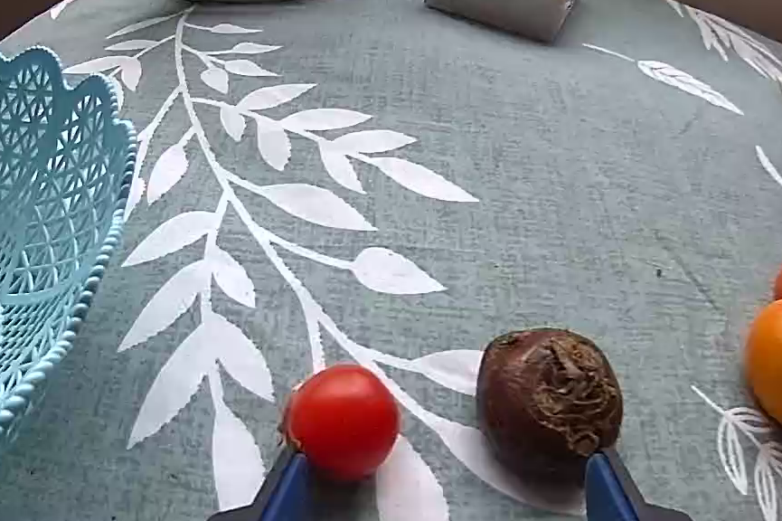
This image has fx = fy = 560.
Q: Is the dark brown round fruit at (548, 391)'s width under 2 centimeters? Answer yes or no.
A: No
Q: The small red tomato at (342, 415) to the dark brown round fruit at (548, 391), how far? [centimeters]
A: They're about 5.0 centimeters apart.
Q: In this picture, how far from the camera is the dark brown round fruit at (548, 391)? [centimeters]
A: About 13.4 centimeters.
